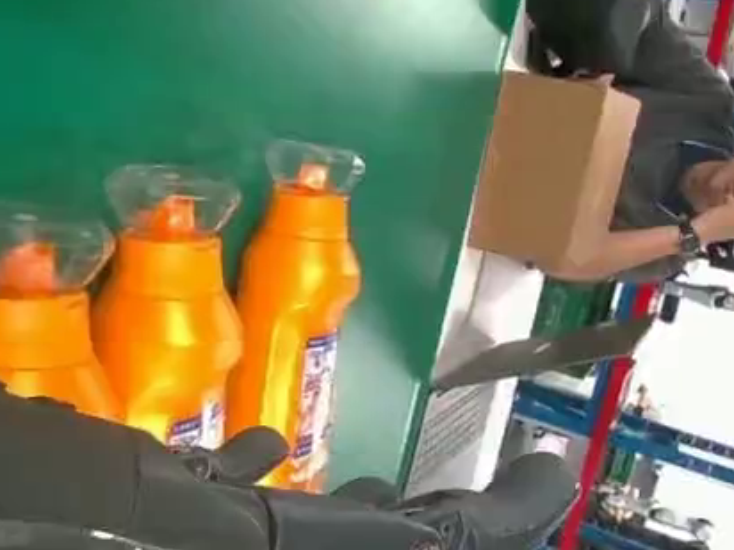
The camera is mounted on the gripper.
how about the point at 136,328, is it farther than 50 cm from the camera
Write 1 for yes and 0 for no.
0
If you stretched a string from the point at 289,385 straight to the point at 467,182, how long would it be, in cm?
45.7 cm or so.
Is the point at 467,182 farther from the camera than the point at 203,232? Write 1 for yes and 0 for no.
1
